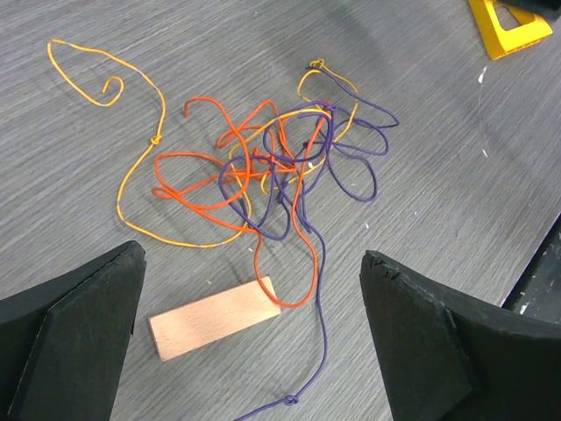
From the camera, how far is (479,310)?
8.6cm

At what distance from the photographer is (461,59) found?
38.7cm

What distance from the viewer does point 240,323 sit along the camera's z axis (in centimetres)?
22.0

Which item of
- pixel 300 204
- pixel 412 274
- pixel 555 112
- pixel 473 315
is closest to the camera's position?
pixel 473 315

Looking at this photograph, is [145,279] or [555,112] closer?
[145,279]

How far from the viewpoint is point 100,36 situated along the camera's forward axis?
0.247 meters

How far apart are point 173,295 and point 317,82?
20.0 cm

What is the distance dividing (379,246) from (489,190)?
0.452ft

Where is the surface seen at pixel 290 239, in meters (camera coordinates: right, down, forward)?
(0.007, 0.020, 0.263)

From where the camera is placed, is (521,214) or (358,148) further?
(521,214)

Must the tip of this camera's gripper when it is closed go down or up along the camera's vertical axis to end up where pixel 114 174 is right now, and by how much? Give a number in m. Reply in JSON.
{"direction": "up", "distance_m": 0.041}

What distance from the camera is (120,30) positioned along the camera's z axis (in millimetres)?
254

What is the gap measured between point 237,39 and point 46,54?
5.26 inches

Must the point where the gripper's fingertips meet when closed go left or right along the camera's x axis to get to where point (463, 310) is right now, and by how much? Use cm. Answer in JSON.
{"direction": "right", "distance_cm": 5.2}

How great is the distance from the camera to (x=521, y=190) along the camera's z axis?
1.211ft

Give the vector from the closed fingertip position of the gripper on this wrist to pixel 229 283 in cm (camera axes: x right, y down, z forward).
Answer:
(-2.1, 2.8, 9.0)

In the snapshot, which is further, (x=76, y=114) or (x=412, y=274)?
(x=76, y=114)

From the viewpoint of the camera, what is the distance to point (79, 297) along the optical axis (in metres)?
0.091

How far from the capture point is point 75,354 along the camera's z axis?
0.090m

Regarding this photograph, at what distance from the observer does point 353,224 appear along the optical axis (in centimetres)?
28.6

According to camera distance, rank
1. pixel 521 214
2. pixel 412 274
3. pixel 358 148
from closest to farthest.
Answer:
pixel 412 274
pixel 358 148
pixel 521 214

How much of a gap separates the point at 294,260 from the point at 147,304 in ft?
0.327

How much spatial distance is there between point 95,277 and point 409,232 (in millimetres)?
253

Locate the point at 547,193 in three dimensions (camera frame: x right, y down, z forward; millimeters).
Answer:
(261, -17, 383)

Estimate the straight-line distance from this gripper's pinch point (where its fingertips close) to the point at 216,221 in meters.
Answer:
0.078

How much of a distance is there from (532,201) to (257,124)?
278 mm

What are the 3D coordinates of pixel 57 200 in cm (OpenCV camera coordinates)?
(-12.9, -0.6, 21.2)
